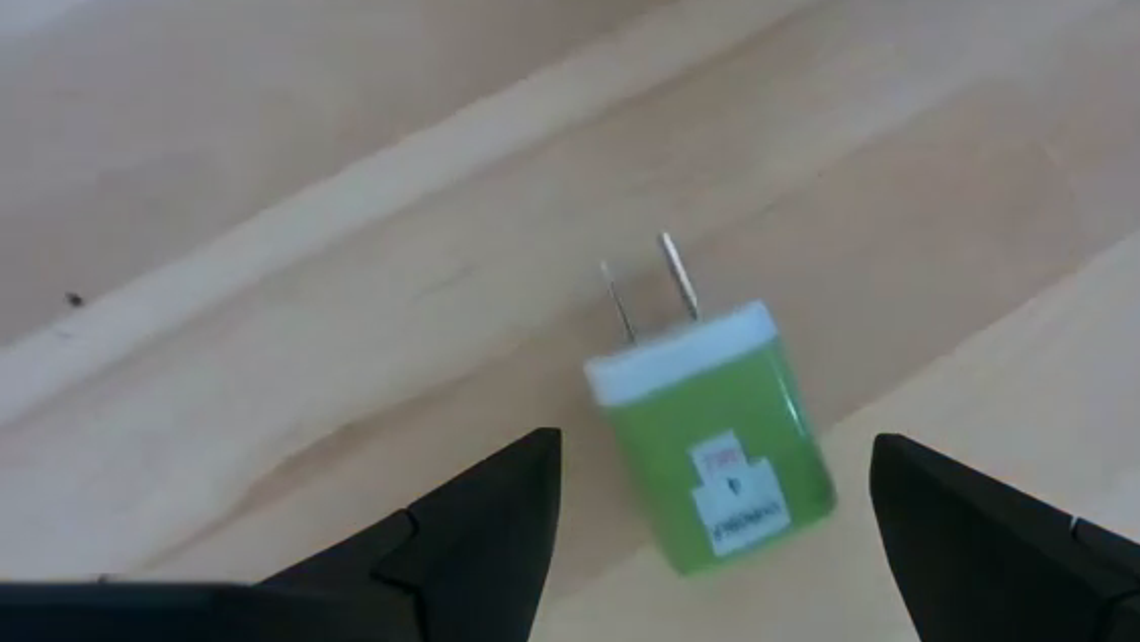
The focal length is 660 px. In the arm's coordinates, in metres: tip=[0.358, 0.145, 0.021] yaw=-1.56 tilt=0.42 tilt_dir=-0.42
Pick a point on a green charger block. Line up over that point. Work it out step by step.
Green charger block: at (695, 391)
Where the gripper would land: (680, 441)
Error right in the picture ≈ -0.003 m
Error up in the picture ≈ 0.011 m
Picture right, in the arm's axes = (cos(yaw), sin(yaw)) = (cos(-1.56), sin(-1.56)) = (0.011, -1.000)
Picture up, in the arm's axes = (-sin(yaw), cos(yaw)) = (1.000, 0.011)
Move = error right · picture right + error up · picture up = -0.003 · (0.011, -1.000) + 0.011 · (1.000, 0.011) = (0.011, 0.003) m
Goal = tip + move = (0.358, 0.145) + (0.011, 0.003) = (0.369, 0.148) m
Distance to move = √(0.011² + 0.003²) = 0.011 m
Lined up before the move (within 0.02 m)? 0.011 < 0.02, so yes
